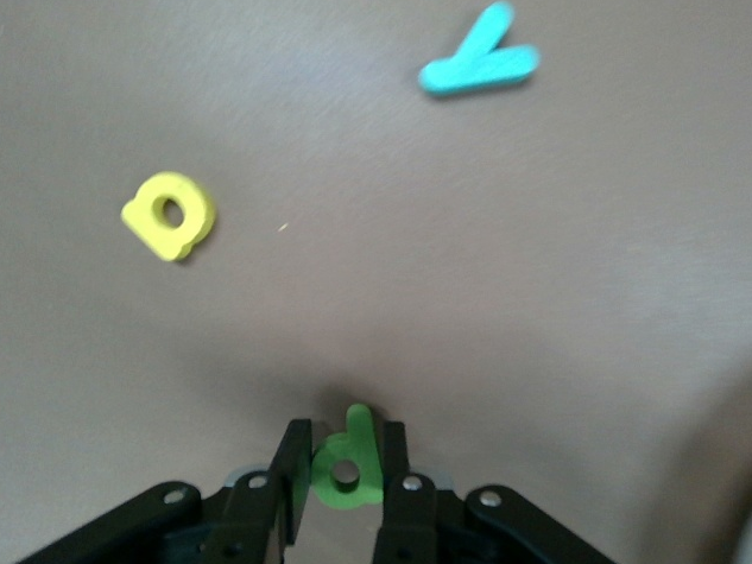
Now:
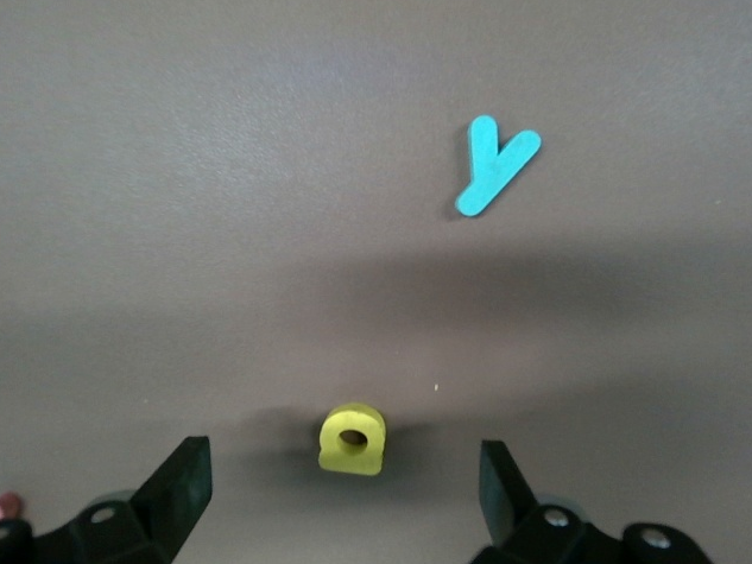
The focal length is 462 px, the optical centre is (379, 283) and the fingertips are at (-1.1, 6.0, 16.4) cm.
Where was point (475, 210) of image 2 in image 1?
[434, 86]
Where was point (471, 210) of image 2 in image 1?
[430, 81]
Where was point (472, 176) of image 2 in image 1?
[453, 54]
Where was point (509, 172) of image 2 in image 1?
[485, 74]
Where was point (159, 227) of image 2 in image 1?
out of view
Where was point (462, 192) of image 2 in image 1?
[433, 62]
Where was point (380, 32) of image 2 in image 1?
out of view
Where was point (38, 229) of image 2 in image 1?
out of view
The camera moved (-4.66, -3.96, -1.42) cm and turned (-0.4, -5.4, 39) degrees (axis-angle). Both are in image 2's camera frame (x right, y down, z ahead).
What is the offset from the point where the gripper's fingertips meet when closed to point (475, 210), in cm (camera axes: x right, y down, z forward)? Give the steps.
Same point in image 1: (434, 86)
Lens distortion: small
Corrected for the turn = (434, 86) rotated by (0.4, 5.4, -39) degrees = (337, 77)
Disparity in x = 337 − 475 = -138 px
Pixels from centre = 337 − 379 = -42 px
Depth = (focal length × move right − pixels from centre × move ahead) / disparity = (462 × (-4.66) − (-42) × (-1.42)) / (-138) = (-2152.92 − 59.64) / (-138) = -2212.56 / (-138) = 16.0 cm
Right of the camera = (x − centre x) × depth / focal length = (475 − 379) × 16.0 / 462 = 3.3 cm
Down from the camera = (y − centre y) × depth / focal length = (210 − 283) × 16.0 / 462 = -2.5 cm
Offset = (right, down, depth) − fingertips = (3.3, -2.5, 16.0) − (-1.1, 6.0, 16.4) = (4.4, -8.5, -0.4) cm
Between the fingers? no
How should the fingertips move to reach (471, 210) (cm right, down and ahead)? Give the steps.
Same point in image 1: (430, 81)
Lens distortion: small
Corrected for the turn = (430, 81) rotated by (0.4, 5.4, -39) degrees = (330, 76)
Disparity in x = 330 − 471 = -141 px
Pixels from centre = 330 − 379 = -49 px
Depth = (focal length × move right − pixels from centre × move ahead) / disparity = (462 × (-4.66) − (-49) × (-1.42)) / (-141) = (-2152.92 − 69.58) / (-141) = -2222.5 / (-141) = 15.8 cm
Right of the camera = (x − centre x) × depth / focal length = (471 − 379) × 15.8 / 462 = 3.1 cm
Down from the camera = (y − centre y) × depth / focal length = (210 − 283) × 15.8 / 462 = -2.5 cm
Offset = (right, down, depth) − fingertips = (3.1, -2.5, 15.8) − (-1.1, 6.0, 16.4) = (4.2, -8.5, -0.6) cm
Between the fingers? no
